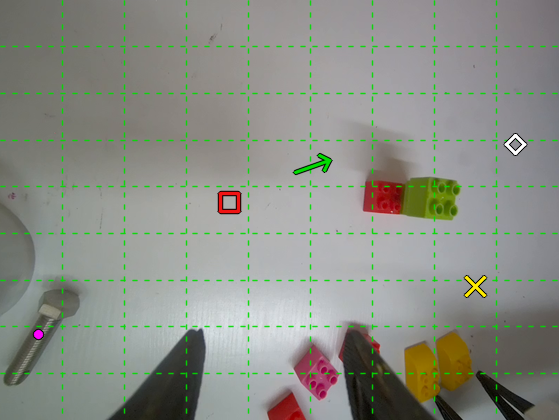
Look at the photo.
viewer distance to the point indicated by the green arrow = 24.8 cm
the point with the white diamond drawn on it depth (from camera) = 34.2 cm
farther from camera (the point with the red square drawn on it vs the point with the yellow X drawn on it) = The point with the yellow X drawn on it
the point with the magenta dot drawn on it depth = 16.4 cm
